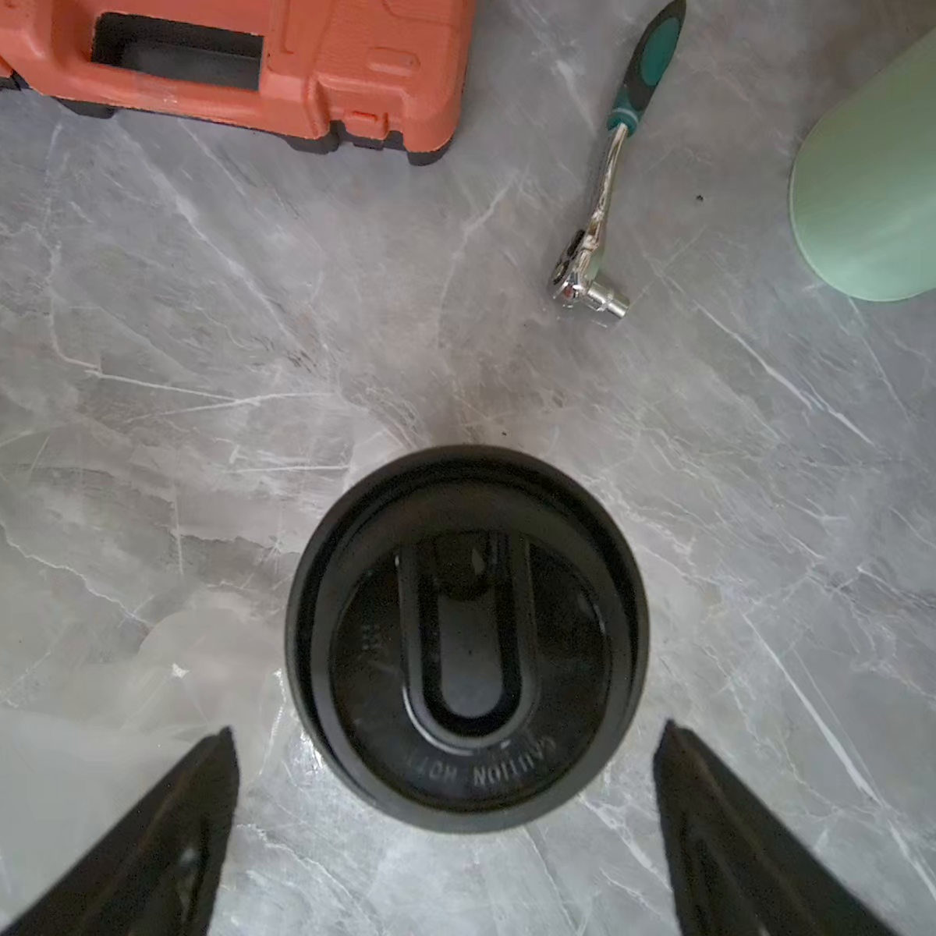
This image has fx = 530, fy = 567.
If the black domed lid were pushed toward the right edge of the photo, would it get horizontally farther from the green handle? Answer: No.
Which of the black domed lid or the green handle could the wrist camera touch with a longer straight move? Answer: The green handle.
If the green handle and the black domed lid swapped places, would the green handle look bigger to the camera afterward? Answer: Yes.
Would turning the camera left swing it away from or toward the green handle? Answer: Away from.
Would the horizontal pixel coordinate of the centre be larger than that of the orange toolbox located at (320,72)? Answer: Yes.
